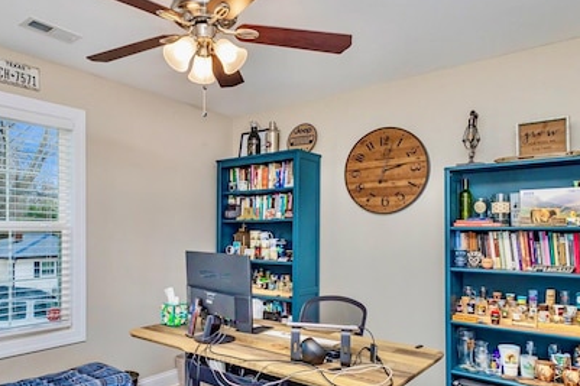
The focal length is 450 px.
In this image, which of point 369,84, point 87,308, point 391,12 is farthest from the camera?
point 369,84

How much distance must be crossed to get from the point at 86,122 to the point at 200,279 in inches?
65.8

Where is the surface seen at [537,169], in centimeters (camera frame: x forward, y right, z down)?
(299, 152, -13)

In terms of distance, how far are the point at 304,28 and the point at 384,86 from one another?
120 centimetres

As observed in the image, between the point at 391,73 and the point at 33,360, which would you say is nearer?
the point at 33,360

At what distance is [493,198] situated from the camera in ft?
10.1

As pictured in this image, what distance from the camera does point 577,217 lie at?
104 inches

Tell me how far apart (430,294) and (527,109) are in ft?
4.51

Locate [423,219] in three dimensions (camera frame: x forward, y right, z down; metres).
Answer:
(3.40, 0.96, 0.20)

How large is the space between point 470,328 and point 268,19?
7.74 feet

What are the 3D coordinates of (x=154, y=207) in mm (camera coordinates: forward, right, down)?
(3731, -1172, 127)

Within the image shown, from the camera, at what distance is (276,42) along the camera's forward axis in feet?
6.47

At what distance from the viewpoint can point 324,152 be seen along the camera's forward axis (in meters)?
3.95

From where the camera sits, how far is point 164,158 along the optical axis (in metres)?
3.85

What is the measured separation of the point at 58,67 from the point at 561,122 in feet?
10.9

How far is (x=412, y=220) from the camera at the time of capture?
3444mm

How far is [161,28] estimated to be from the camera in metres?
2.61

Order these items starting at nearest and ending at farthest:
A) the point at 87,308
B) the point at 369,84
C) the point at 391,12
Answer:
the point at 391,12, the point at 87,308, the point at 369,84

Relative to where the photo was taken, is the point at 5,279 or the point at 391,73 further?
the point at 391,73

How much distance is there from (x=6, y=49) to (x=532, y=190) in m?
3.41

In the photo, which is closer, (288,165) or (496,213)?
(496,213)

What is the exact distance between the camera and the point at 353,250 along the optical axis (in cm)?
371

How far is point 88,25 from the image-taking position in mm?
2556
